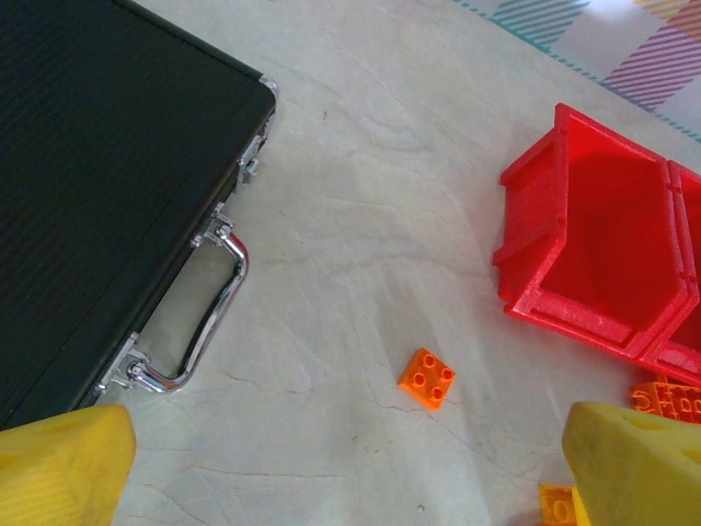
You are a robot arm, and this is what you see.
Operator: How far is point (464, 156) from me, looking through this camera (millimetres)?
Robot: 411
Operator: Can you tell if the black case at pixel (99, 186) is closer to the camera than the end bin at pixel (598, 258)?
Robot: yes
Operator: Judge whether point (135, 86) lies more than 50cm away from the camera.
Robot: no
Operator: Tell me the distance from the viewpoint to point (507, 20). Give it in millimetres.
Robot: 535
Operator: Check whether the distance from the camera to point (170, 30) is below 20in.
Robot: yes
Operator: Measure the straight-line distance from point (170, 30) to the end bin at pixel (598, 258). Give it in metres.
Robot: 0.399
